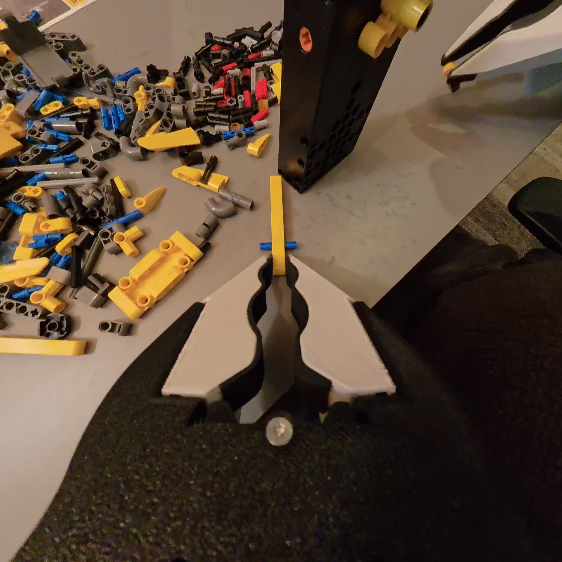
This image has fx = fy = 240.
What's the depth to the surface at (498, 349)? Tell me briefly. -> About 147 millimeters.
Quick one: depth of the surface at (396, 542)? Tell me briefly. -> It's 38 millimeters away.
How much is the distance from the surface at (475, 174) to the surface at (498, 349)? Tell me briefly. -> Approximately 126 millimeters.
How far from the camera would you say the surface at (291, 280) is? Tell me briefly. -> About 126 millimeters from the camera.
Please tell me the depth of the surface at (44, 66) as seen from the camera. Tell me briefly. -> Depth: 172 millimeters.
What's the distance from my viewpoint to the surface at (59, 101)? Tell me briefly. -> Depth: 175 millimeters.
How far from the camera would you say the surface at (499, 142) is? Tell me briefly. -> The depth is 183 millimeters.
